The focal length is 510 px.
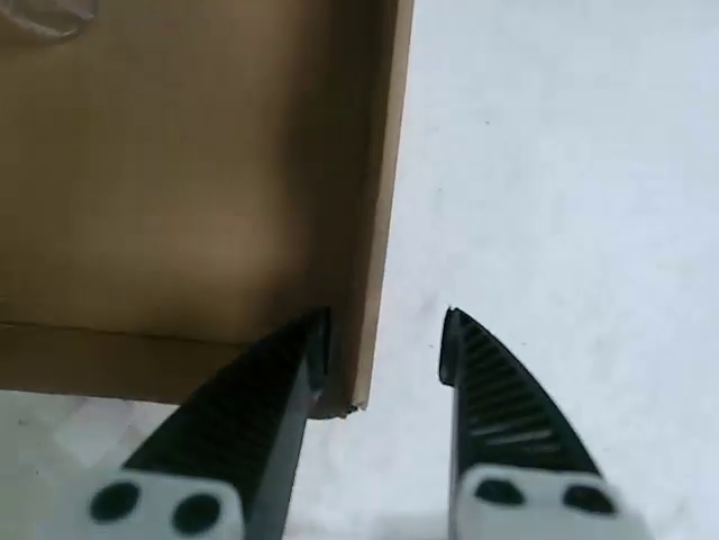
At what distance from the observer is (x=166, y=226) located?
0.187 m

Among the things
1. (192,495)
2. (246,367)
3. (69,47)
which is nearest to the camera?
(192,495)

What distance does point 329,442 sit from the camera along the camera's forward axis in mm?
205

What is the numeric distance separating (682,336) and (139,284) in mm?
222

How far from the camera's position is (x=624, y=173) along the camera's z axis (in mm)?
212

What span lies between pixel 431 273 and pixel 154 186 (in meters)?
0.111

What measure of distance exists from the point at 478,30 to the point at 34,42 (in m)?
0.163

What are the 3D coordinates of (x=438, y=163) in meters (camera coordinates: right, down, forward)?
(0.028, -0.043, 0.203)

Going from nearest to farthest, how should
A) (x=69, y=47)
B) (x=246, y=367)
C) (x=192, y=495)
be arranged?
(x=192, y=495) < (x=246, y=367) < (x=69, y=47)

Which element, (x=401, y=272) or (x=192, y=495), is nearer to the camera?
(x=192, y=495)

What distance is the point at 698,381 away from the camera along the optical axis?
21.9 cm

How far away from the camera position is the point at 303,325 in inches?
5.23

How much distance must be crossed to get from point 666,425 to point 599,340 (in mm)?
49

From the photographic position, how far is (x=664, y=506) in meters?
0.220

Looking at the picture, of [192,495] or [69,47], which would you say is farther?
[69,47]

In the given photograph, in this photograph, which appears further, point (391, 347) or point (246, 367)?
point (391, 347)

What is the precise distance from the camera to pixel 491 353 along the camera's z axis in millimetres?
115

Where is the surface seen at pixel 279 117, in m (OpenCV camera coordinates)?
(-0.033, -0.056, 0.188)

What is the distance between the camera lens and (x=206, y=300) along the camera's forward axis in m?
0.190

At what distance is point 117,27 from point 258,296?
4.25 inches

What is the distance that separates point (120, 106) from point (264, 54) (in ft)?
0.180

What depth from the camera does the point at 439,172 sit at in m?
0.203

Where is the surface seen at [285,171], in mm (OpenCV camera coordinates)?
(-31, -37, 189)
